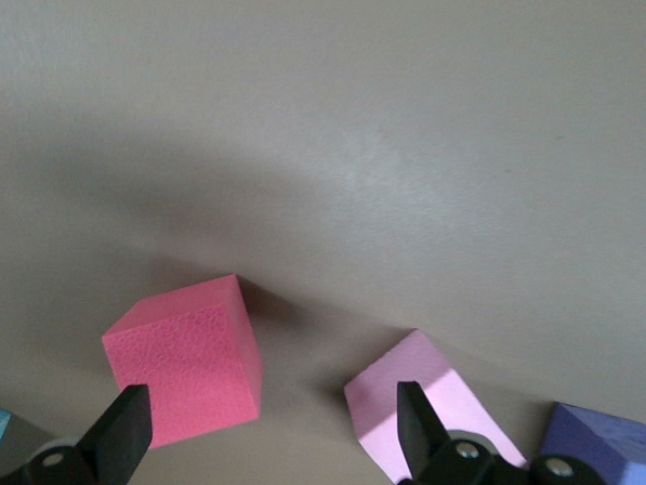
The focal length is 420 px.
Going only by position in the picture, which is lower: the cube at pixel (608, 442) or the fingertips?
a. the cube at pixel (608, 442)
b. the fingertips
a
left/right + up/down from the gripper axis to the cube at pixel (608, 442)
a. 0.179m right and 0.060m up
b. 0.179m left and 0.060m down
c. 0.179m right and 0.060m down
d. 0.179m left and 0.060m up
c
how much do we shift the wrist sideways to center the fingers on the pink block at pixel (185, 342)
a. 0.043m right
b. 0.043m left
b
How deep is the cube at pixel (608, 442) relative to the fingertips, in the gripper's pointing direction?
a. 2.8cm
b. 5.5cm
b
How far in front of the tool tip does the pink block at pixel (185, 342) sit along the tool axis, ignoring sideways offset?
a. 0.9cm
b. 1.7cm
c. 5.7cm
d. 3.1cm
d
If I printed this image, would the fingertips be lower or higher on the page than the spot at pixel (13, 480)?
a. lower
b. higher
b
